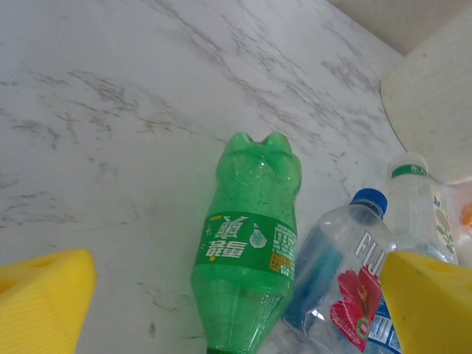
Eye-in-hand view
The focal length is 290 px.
remaining fingertip advance to the green bottle seen at (247, 251)? Measure in inches.
1.7in.
Is the Fiji bottle seen at (346, 279) leftward or rightward of the gripper?
Right.
How far do I shift left or right to line up with the green bottle seen at (247, 251)? Measure in inches.
Right 0.2in.
Would the Fiji bottle seen at (346, 279) remain out ahead of the end effector after it moves 2in forward? Answer yes or no.
Yes.
